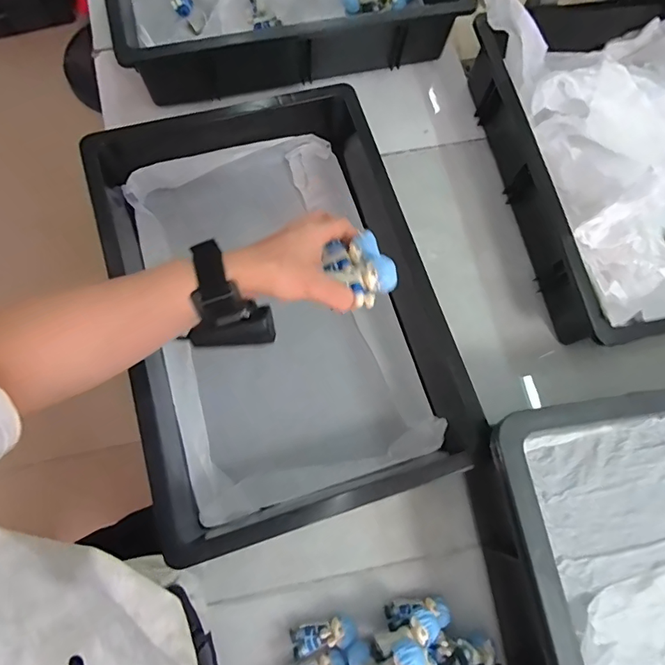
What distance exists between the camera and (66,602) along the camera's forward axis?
23.3cm

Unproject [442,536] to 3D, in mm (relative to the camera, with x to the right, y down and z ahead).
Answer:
(117, 215, 479)

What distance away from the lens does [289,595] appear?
46.0 cm

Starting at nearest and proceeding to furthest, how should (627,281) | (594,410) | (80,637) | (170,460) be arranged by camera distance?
(80,637) < (594,410) < (170,460) < (627,281)

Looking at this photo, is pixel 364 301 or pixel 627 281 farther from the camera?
pixel 627 281

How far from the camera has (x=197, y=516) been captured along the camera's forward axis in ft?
1.50

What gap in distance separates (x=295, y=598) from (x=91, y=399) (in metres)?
0.94

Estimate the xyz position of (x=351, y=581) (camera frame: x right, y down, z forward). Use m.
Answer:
(0.019, 0.257, 0.466)

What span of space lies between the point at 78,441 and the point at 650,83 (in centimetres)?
135.8

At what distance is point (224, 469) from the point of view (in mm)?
481

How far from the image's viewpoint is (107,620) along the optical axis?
24.7 cm

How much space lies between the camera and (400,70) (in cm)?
64.1

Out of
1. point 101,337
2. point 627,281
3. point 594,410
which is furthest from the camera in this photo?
point 627,281

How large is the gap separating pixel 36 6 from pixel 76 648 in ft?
6.41

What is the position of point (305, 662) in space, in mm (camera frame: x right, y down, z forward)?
(-25, 312, 427)

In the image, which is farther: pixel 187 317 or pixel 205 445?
pixel 205 445

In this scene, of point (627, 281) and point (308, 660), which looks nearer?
point (308, 660)

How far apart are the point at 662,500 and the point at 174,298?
1.819 ft

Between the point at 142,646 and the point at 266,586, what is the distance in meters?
0.22

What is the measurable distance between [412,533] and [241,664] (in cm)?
20.6

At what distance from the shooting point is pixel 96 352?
1.092 feet

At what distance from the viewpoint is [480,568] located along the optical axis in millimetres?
477

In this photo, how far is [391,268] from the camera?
360mm
